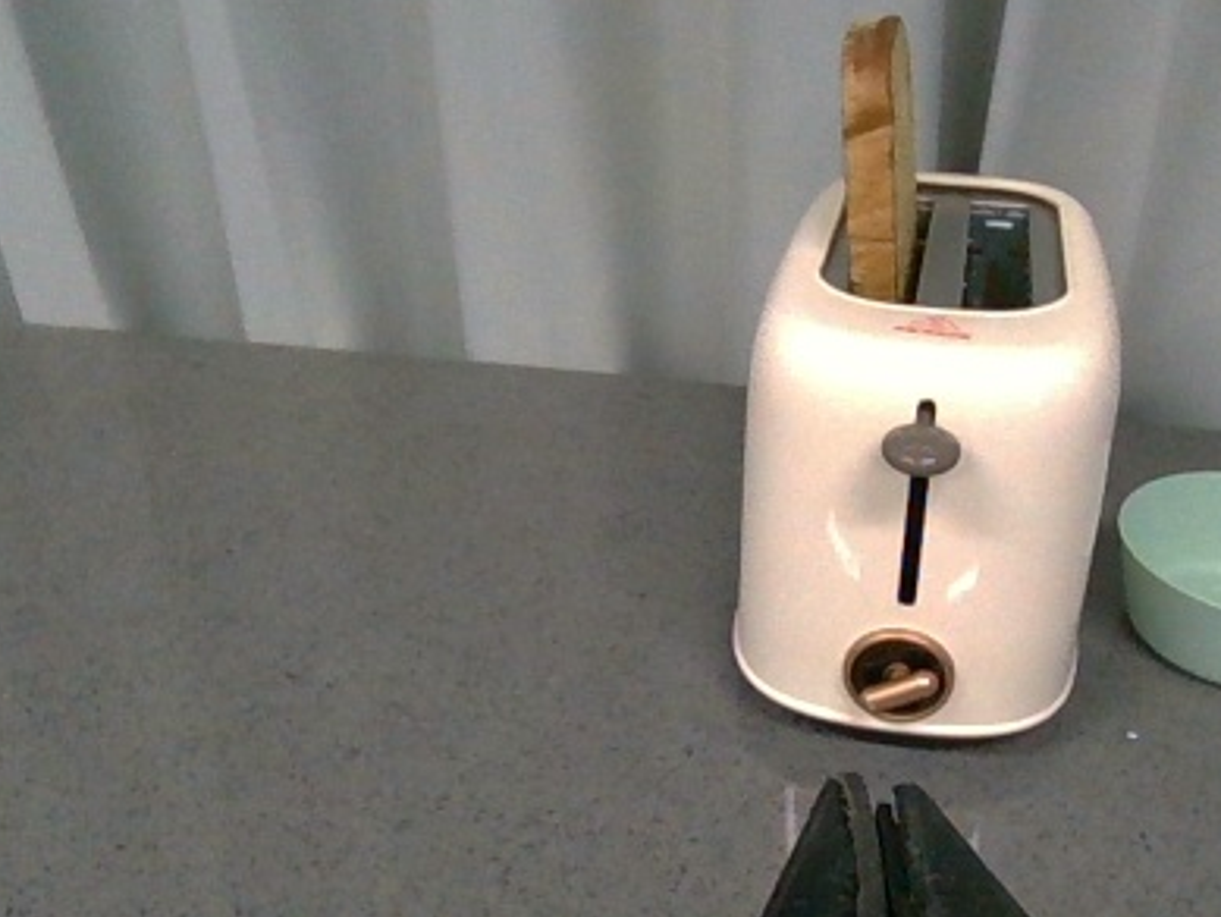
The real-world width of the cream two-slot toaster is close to 120 mm.
